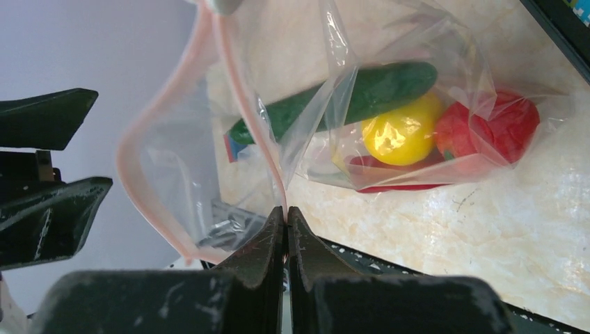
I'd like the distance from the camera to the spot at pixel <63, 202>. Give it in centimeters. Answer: 17.9 centimeters
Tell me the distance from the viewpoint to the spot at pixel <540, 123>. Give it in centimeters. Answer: 24.3 centimeters
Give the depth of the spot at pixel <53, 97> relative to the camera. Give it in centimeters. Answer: 19.1 centimeters
